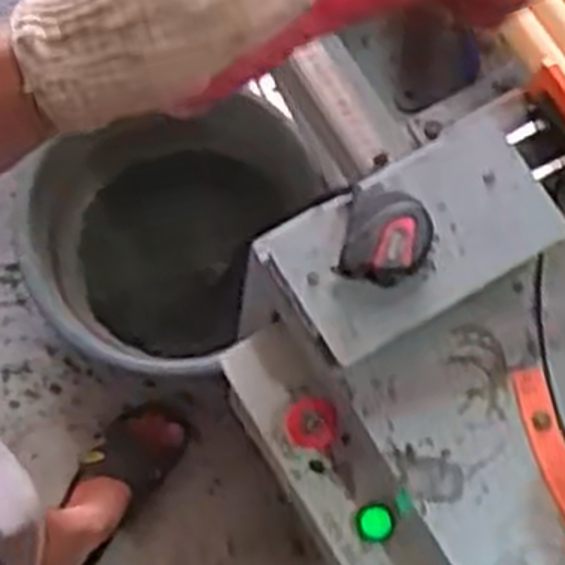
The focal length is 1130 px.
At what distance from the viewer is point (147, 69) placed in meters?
0.369

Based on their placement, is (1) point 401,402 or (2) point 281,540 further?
(2) point 281,540

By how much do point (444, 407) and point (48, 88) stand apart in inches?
20.03

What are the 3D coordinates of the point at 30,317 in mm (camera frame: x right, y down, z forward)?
(-336, 47, 1497)

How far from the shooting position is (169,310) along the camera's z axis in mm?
1545

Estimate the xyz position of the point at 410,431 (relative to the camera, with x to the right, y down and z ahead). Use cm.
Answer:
(9.1, 10.6, 81.4)

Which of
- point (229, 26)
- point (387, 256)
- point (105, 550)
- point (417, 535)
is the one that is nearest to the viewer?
point (229, 26)

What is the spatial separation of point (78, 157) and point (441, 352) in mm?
877

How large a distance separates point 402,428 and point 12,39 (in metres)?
0.506

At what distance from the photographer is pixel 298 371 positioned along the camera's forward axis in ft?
2.963

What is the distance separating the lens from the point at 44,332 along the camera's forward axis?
4.885ft

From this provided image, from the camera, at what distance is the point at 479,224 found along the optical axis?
82.9cm

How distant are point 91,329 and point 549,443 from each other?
0.804 metres

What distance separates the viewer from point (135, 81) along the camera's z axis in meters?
0.375

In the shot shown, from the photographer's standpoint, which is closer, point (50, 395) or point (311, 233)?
point (311, 233)

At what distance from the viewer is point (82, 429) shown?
1.469 meters

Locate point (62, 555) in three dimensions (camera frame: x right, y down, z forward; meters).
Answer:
(-0.251, 0.311, 1.284)

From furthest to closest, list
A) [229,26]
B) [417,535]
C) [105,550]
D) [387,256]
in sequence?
[105,550]
[417,535]
[387,256]
[229,26]

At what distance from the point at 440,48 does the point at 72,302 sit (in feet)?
2.290

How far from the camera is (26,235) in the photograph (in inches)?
60.17

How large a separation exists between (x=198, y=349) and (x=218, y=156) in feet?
0.901

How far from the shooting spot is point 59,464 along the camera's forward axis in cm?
146.3

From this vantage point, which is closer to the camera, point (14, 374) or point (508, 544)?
point (508, 544)
